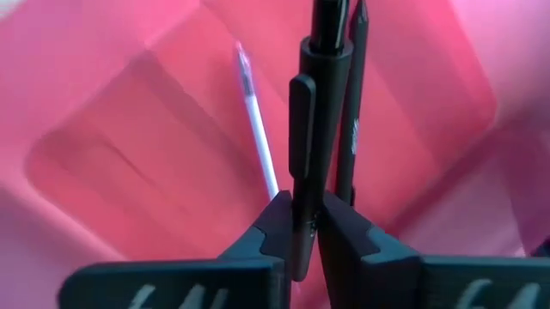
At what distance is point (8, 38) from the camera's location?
0.117 meters

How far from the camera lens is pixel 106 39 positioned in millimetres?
126

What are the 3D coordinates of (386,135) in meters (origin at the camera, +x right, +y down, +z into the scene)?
(0.065, -0.013, 0.172)

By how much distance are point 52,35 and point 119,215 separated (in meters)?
0.089

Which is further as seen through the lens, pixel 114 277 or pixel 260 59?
pixel 260 59

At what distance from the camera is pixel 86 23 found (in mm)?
123

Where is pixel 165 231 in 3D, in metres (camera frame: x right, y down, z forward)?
(-0.063, 0.042, 0.152)

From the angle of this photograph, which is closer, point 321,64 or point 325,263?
point 321,64

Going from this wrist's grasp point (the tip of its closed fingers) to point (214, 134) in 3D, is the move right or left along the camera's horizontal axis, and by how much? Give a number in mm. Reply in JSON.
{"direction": "left", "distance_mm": 45}

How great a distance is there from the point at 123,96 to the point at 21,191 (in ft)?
0.217

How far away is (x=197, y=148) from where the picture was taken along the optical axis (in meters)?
0.147

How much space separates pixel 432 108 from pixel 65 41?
7.86 inches

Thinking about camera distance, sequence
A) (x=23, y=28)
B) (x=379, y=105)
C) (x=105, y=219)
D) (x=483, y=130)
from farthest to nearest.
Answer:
(x=483, y=130) → (x=379, y=105) → (x=105, y=219) → (x=23, y=28)

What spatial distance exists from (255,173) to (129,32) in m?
0.092

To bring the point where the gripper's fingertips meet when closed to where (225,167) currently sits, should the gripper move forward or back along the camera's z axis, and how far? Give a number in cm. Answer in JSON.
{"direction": "forward", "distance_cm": 4.3}

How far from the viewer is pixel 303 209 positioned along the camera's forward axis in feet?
0.299

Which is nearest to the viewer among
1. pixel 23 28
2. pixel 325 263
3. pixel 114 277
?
pixel 114 277

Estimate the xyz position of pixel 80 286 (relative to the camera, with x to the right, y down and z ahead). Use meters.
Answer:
(-0.025, 0.017, 0.035)

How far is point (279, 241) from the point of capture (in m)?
0.067

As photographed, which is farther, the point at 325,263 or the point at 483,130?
the point at 483,130

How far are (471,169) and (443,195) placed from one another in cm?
2.6

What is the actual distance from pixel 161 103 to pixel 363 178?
123mm

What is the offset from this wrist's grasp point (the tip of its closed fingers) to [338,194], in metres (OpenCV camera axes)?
(0.025, 0.005, 0.061)

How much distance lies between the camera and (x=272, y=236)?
0.226 ft

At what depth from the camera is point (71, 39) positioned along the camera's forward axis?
0.123 metres

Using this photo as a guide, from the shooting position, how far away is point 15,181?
13.0 centimetres

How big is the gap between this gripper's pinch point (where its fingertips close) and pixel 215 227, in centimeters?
7.2
